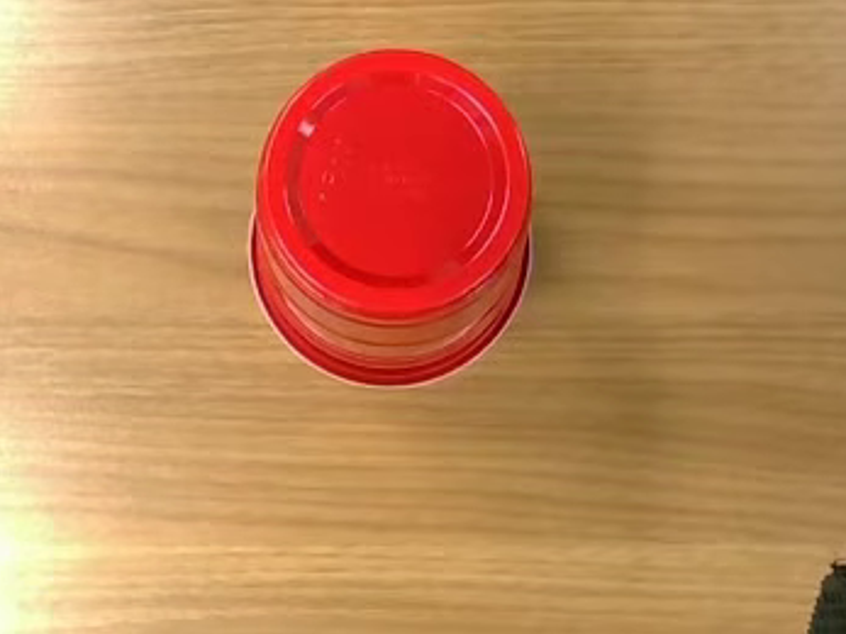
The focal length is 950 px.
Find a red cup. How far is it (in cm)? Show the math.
Pixel: (396, 181)
Endpoints: (254, 218), (530, 218)
Apparent size = 530 - 254 = 276 px
Physical size ~ 6.2 cm
Depth = focal length * physical size / apparent size = 950 * 6.2 / 276 = 21.3 cm
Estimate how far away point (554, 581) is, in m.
0.31
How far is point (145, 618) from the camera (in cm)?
31.6
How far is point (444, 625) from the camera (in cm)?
31.3
